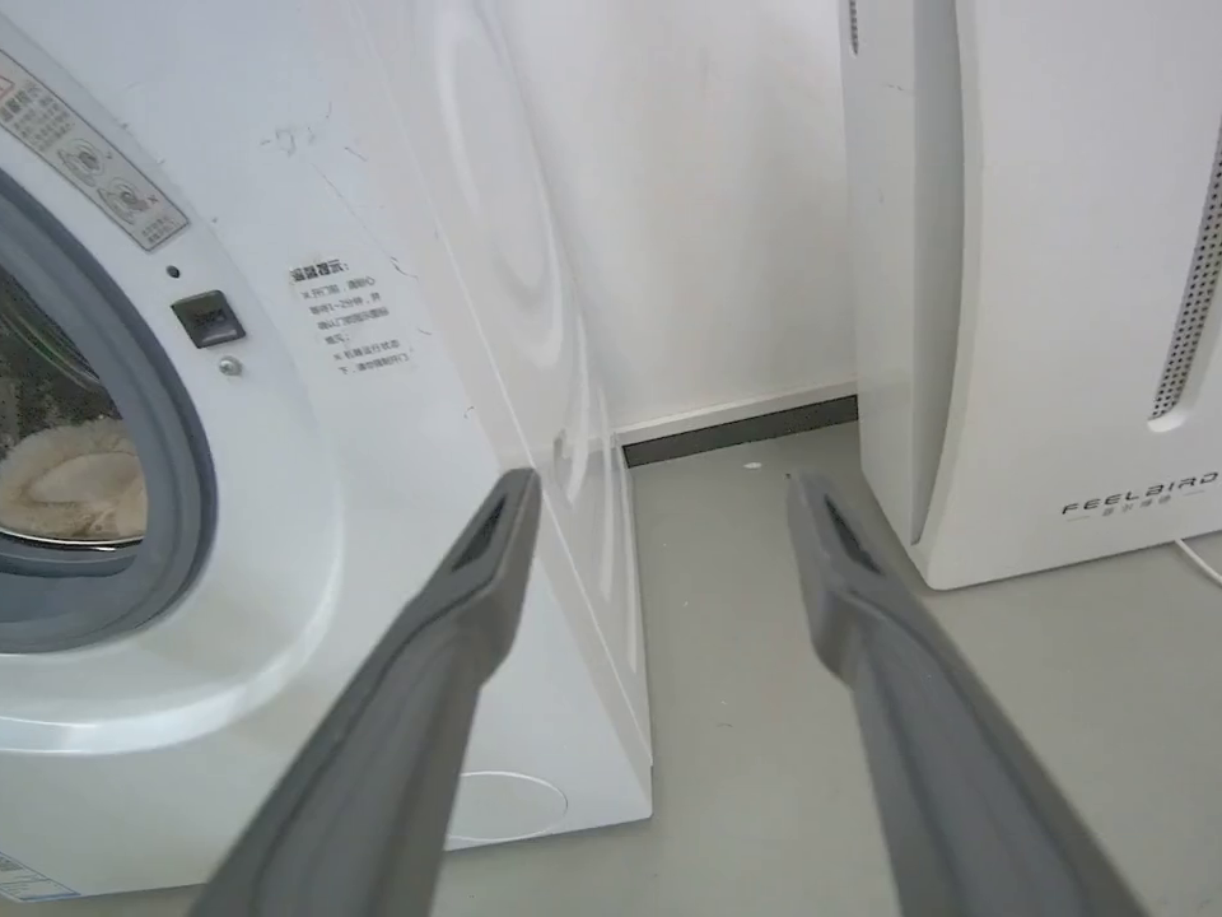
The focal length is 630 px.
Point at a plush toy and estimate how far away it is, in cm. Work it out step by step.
Location: (69, 479)
Edges: (65, 427), (65, 538)
Span in pixels = 538 - 427 = 111 px
Real span: about 8.2 cm
Distance from the camera = focal length * real span / span in pixels = 630 * 8.2 / 111 = 46.5 cm
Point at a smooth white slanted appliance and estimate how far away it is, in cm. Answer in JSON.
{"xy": [215, 352], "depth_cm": 27.2}
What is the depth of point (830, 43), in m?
0.641
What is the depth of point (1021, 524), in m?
0.567
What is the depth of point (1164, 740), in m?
0.474
